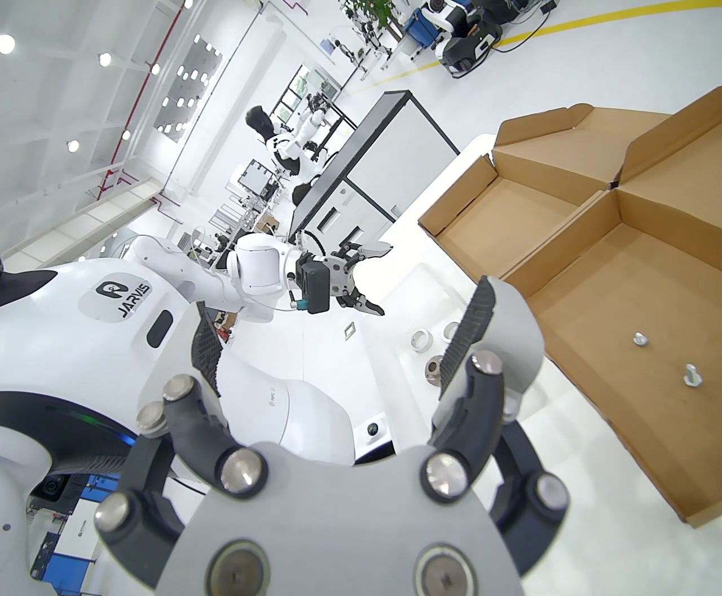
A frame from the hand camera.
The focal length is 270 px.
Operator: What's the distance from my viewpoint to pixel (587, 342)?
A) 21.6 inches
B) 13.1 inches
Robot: B
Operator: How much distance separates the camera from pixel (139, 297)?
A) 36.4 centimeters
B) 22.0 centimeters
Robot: A
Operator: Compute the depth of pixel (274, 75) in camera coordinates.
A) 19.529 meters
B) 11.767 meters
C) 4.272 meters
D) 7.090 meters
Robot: C
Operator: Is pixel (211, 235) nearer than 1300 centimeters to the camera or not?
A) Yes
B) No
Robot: A
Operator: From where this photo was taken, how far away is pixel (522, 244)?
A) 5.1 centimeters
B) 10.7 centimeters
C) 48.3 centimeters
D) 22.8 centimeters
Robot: C
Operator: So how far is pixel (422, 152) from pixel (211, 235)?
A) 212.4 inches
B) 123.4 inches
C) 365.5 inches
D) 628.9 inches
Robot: A
